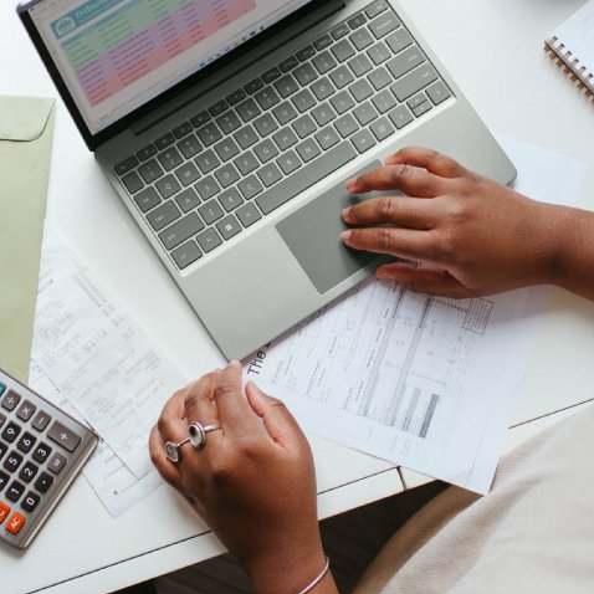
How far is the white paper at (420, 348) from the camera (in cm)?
81.7
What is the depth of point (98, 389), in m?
0.807
